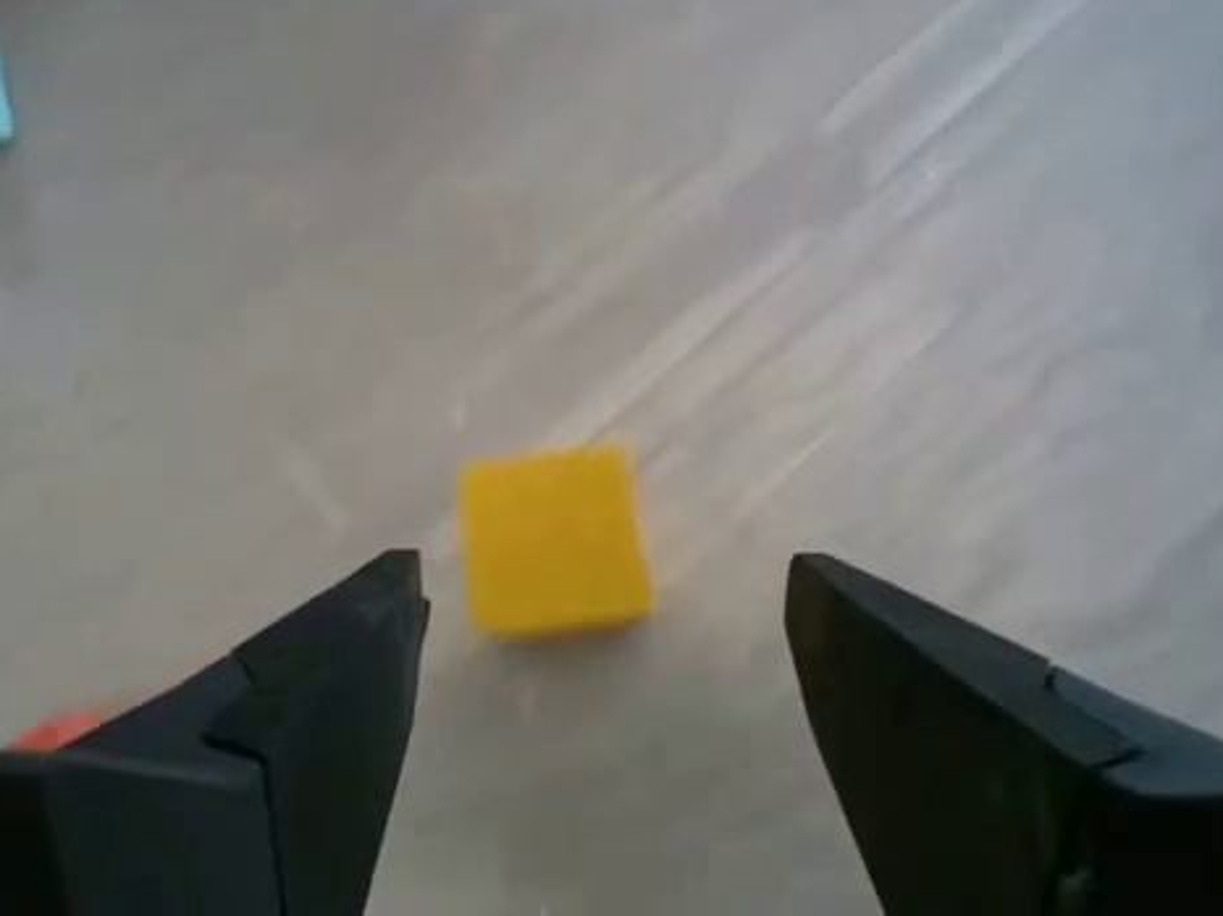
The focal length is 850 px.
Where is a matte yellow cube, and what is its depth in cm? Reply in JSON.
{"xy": [555, 539], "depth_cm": 14.9}
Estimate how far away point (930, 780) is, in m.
0.074
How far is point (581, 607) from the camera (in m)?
0.148
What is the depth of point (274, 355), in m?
0.186
